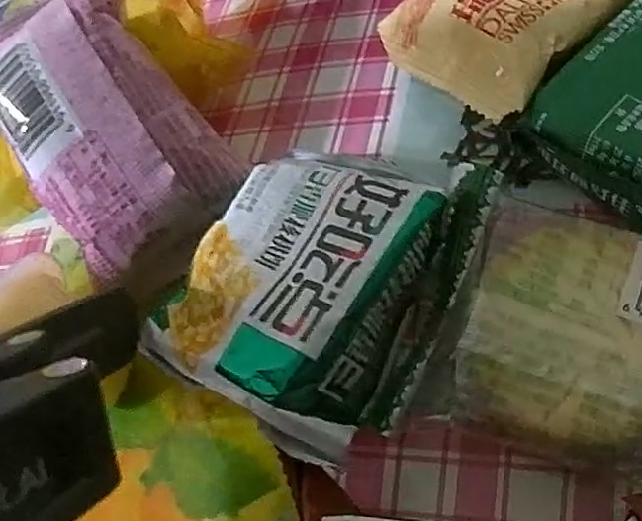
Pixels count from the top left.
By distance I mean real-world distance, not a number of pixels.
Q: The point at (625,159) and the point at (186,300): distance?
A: 10.6 cm.
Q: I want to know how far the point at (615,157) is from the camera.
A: 12.6 cm.
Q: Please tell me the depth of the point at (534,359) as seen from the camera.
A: 11.2 cm.
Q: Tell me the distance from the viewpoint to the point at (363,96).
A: 19.2 cm.
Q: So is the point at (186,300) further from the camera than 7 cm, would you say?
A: Yes.
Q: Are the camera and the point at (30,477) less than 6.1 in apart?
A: Yes.
